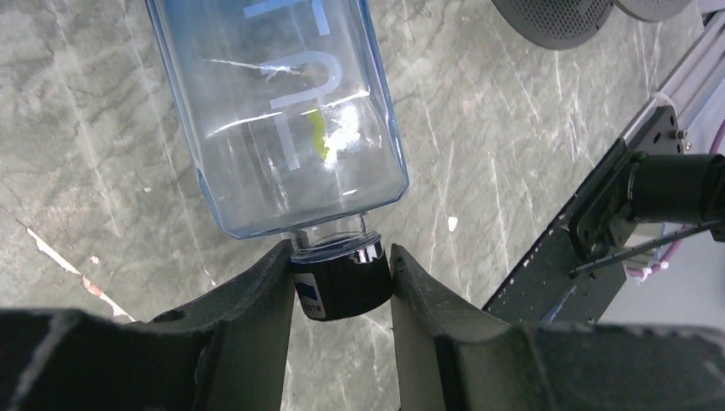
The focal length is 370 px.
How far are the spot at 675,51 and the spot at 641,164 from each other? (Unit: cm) roughly 16.3 centimetres
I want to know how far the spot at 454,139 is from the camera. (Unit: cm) The spot at 454,139 sits about 25.0 centimetres away.
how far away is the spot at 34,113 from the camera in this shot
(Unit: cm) The camera is 14.4 centimetres from the spot at 34,113.
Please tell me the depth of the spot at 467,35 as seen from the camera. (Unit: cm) 24.8 centimetres, roughly.
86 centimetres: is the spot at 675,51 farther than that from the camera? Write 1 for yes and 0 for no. 0
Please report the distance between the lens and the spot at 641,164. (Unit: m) Close to 0.337 metres.
